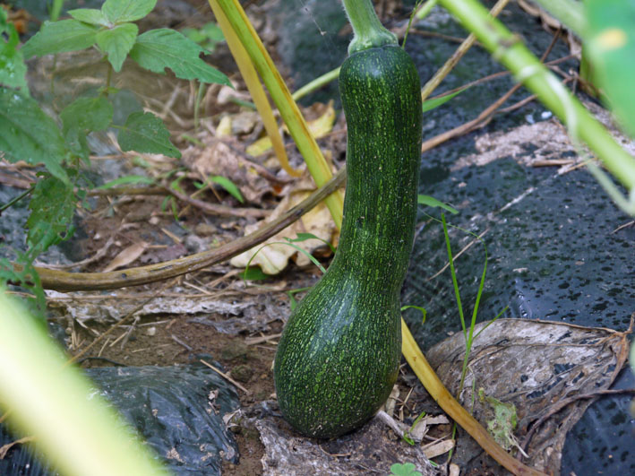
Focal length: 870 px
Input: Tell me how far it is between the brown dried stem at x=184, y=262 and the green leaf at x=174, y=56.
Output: 0.144 m
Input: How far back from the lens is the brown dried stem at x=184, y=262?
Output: 0.605 m
